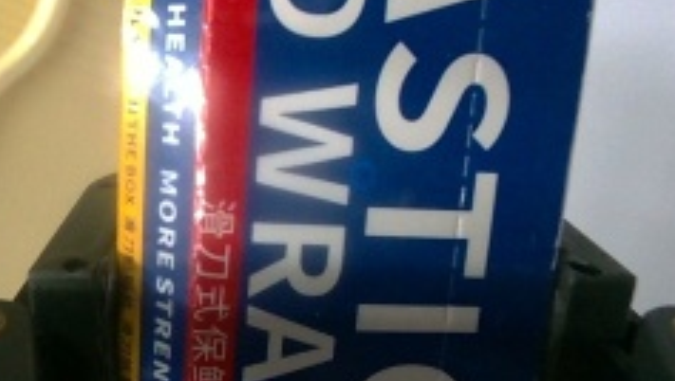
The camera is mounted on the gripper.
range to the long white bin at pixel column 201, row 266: can't see any long white bin
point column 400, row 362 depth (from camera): 8 centimeters
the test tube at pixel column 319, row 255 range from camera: not in the image
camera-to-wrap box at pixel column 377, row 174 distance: 7 centimeters
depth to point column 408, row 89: 7 centimeters
